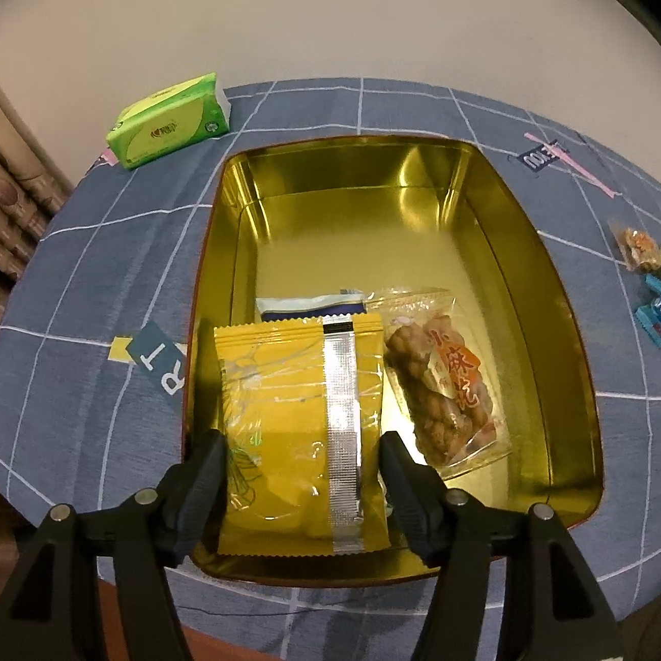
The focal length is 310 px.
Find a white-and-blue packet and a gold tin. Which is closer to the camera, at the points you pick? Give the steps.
White-and-blue packet: at (312, 305), depth ≈ 16.1 cm
Gold tin: at (556, 285), depth ≈ 11.4 cm
Depths: 11.4 < 16.1
Answer: gold tin
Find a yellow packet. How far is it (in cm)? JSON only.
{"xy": [297, 407], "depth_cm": 11.9}
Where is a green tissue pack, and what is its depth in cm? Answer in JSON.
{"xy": [170, 122], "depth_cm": 24.6}
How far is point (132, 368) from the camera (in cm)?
17.9
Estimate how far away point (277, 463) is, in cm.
11.1
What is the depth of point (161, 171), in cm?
26.9
